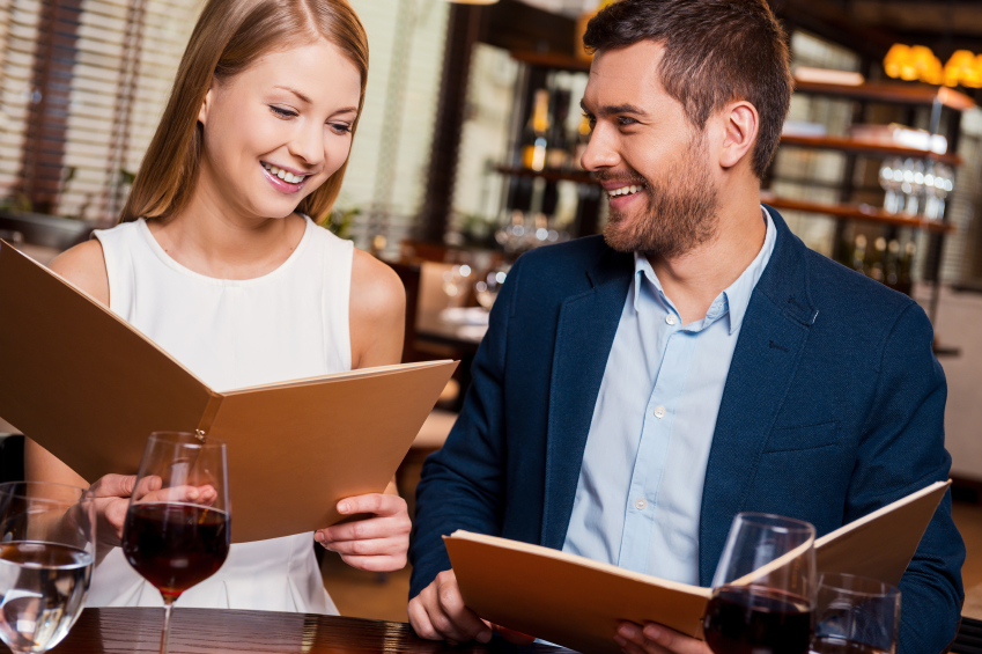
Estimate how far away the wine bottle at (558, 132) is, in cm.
666.5
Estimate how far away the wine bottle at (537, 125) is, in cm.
666.5
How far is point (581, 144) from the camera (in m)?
6.622
